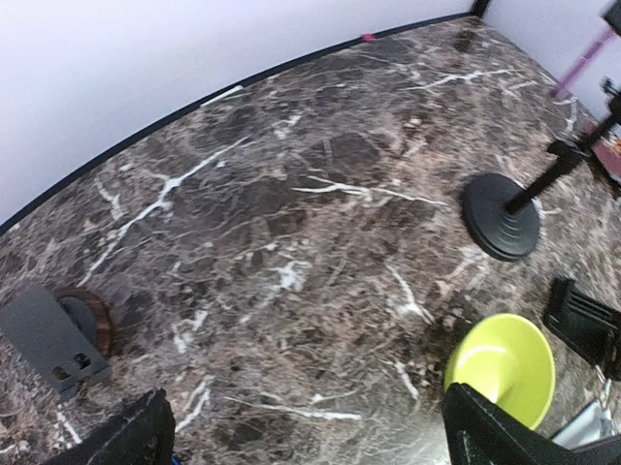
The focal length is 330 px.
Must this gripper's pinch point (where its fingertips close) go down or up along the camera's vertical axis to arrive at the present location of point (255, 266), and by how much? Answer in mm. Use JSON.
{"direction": "up", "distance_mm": 23}

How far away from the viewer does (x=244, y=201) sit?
0.334 m

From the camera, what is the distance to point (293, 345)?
278 millimetres

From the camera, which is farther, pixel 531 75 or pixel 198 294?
pixel 531 75

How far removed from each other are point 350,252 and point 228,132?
19.8 centimetres

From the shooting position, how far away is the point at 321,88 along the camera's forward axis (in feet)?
1.357

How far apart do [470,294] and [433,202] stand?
0.109 m

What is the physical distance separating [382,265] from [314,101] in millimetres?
227

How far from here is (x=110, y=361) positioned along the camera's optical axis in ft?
0.841

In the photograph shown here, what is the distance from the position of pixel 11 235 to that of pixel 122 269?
18.0 centimetres

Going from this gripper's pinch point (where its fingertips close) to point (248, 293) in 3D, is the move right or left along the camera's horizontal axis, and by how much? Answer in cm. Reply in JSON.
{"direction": "left", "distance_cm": 5.1}

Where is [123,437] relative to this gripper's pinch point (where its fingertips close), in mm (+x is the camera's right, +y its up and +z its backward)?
(-46, 4, 29)

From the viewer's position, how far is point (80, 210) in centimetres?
31.7

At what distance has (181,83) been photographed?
377 millimetres

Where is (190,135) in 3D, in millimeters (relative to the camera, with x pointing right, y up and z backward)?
(-132, 116, -367)

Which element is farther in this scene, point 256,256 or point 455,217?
point 455,217

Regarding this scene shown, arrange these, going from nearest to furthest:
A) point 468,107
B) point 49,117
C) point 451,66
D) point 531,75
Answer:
point 49,117
point 468,107
point 451,66
point 531,75

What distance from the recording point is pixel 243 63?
0.414 m

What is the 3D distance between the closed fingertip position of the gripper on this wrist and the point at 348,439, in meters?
0.199

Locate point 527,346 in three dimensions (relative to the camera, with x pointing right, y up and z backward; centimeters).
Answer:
(21.0, -10.5, -25.0)

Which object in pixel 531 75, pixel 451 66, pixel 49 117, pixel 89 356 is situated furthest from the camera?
pixel 531 75

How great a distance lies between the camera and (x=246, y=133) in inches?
14.64

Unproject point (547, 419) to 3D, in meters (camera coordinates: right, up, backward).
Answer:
(0.263, -0.200, -0.250)

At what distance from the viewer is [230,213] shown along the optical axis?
1.074 feet

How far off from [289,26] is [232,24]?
3.70 inches

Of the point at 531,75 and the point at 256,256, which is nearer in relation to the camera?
the point at 256,256

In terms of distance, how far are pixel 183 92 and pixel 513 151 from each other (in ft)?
1.510
